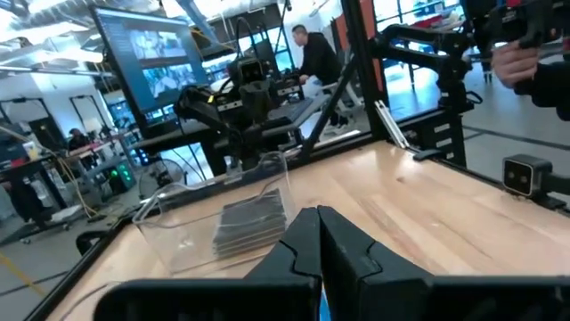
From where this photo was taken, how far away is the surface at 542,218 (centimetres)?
The depth is 33.7 centimetres.
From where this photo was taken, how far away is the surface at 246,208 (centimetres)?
The depth is 48.3 centimetres.
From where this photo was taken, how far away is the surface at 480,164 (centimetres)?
The depth is 228.1 centimetres.
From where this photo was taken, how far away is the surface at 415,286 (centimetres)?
The depth is 4.0 centimetres.
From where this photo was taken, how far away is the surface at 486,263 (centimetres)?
The depth is 30.1 centimetres.
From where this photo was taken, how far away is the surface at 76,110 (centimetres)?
The depth is 406.7 centimetres.
